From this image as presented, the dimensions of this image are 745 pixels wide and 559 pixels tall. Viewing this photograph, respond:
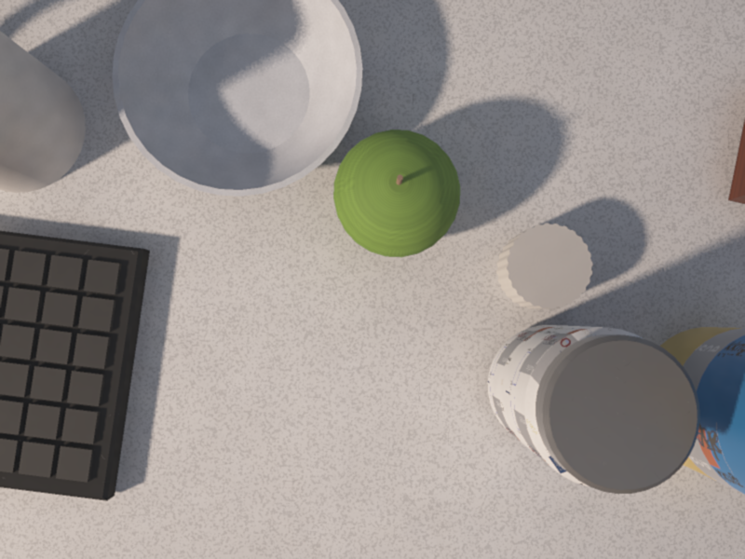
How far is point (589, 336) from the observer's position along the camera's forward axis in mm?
264

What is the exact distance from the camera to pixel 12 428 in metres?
0.336

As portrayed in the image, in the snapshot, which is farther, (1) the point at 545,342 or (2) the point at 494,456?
(2) the point at 494,456

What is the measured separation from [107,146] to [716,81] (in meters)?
0.334

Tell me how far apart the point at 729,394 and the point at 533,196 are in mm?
142

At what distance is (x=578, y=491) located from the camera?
0.352m

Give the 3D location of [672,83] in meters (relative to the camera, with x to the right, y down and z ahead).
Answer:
(0.164, -0.107, 0.364)

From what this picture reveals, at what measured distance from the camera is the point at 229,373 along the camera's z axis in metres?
0.355

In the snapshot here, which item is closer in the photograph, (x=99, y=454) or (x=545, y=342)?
(x=545, y=342)

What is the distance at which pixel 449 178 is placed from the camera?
1.025 feet

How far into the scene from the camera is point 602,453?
0.801 feet

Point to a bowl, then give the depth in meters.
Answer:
(237, 88), 0.360 meters

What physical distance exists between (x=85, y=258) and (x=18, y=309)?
0.042 meters

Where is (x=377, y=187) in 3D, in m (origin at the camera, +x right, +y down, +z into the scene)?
(0.002, -0.042, 0.304)

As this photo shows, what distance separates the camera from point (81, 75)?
1.195 ft

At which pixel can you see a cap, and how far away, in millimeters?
(545,267), 331 millimeters

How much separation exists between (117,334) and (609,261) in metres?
0.261

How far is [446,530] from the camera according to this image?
0.351 meters
